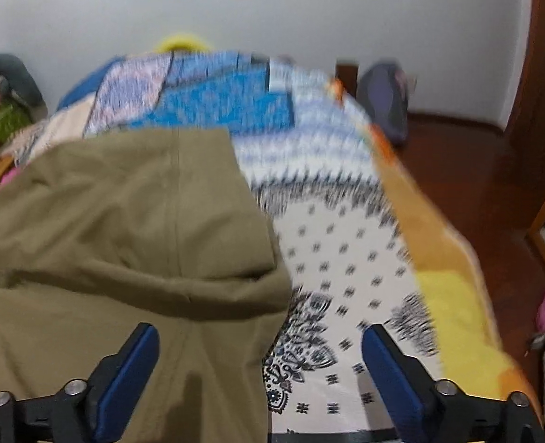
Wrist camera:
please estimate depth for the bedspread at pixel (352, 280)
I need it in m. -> It's about 0.189 meters away.
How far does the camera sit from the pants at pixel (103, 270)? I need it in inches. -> It's about 5.9 inches away.
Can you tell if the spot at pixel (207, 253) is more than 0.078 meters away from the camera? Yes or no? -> Yes.
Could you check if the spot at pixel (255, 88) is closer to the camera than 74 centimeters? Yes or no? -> Yes.
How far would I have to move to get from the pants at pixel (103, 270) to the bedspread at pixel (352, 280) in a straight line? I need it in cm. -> ~16.1 centimeters
